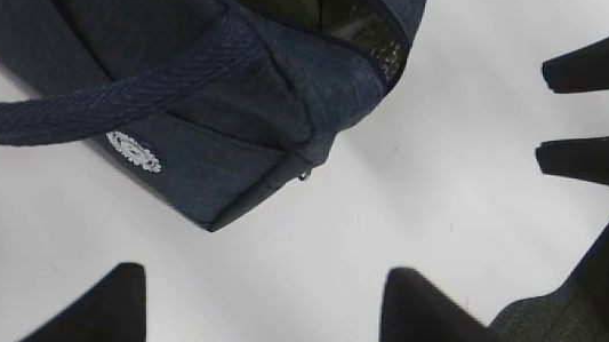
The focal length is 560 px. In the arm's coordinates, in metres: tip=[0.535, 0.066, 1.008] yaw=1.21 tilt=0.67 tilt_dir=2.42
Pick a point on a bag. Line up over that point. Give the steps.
Bag: at (208, 44)
Going straight down, the gripper lands at: (160, 321)
Gap right in the picture ≈ -0.012 m (measured parallel to the ground, though from here the point appears right of the landing spot)
Gap up in the picture ≈ 0.076 m
Picture right, in the arm's axes = (cos(yaw), sin(yaw)) = (cos(1.21), sin(1.21)) = (0.353, 0.936)
Picture up, in the arm's axes = (-sin(yaw), cos(yaw)) = (-0.936, 0.353)
Move = gap right × picture right + gap up × picture up = -0.012 × (0.353, 0.936) + 0.076 × (-0.936, 0.353) = (-0.075, 0.016) m
New position = tip + move = (0.535, 0.066) + (-0.075, 0.016) = (0.460, 0.082) m
Distance to move = √((-0.075)² + 0.016²) = 0.077 m
Lined up before the move (within 0.02 m)? 0.077 ≥ 0.02, so no
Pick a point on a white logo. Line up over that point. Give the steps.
White logo: at (133, 151)
Going straight down, the gripper lands at: (160, 321)
Gap right in the picture ≈ -0.026 m
Gap up in the picture ≈ 0.082 m
Picture right, in the arm's axes = (cos(yaw), sin(yaw)) = (cos(1.21), sin(1.21)) = (0.353, 0.936)
Picture up, in the arm's axes = (-sin(yaw), cos(yaw)) = (-0.936, 0.353)
Move = gap right × picture right + gap up × picture up = -0.026 × (0.353, 0.936) + 0.082 × (-0.936, 0.353) = (-0.086, 0.005) m
New position = tip + move = (0.535, 0.066) + (-0.086, 0.005) = (0.449, 0.071) m
Distance to move = √((-0.086)² + 0.005²) = 0.086 m
Lined up before the move (within 0.02 m)? 0.086 ≥ 0.02, so no
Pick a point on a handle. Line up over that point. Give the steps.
Handle: at (87, 112)
Going straight down, the gripper lands at: (160, 321)
Gap right in the picture ≈ -0.043 m
Gap up in the picture ≈ 0.054 m
Picture right, in the arm's axes = (cos(yaw), sin(yaw)) = (cos(1.21), sin(1.21)) = (0.353, 0.936)
Picture up, in the arm's axes = (-sin(yaw), cos(yaw)) = (-0.936, 0.353)
Move = gap right × picture right + gap up × picture up = -0.043 × (0.353, 0.936) + 0.054 × (-0.936, 0.353) = (-0.066, -0.021) m
New position = tip + move = (0.535, 0.066) + (-0.066, -0.021) = (0.469, 0.045) m
Distance to move = √((-0.066)² + (-0.021)²) = 0.069 m
Lined up before the move (within 0.02 m)? 0.069 ≥ 0.02, so no
